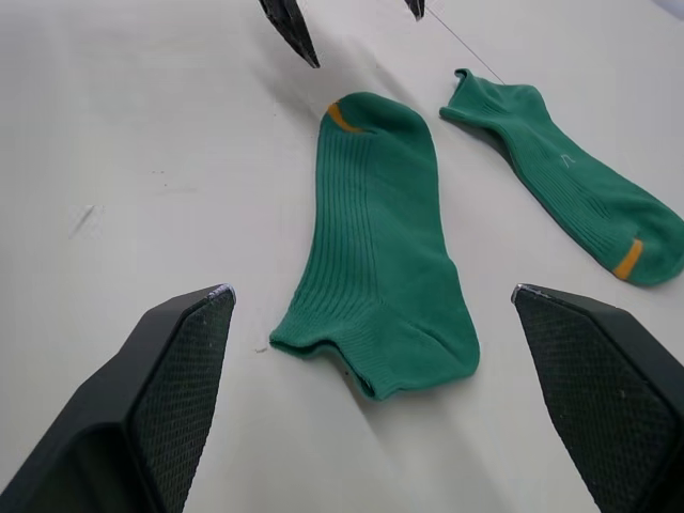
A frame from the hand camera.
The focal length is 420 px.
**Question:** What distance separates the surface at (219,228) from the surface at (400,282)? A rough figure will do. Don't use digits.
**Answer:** four inches

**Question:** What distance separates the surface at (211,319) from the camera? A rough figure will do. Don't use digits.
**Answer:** three inches

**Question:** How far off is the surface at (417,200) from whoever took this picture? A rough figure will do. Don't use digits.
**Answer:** eleven inches

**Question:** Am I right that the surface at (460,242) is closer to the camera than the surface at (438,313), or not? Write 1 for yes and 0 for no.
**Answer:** 0

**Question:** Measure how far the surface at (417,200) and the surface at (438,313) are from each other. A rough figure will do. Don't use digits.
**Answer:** three inches

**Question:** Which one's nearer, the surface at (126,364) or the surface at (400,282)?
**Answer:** the surface at (126,364)

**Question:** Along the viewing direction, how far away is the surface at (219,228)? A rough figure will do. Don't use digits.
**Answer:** nine inches

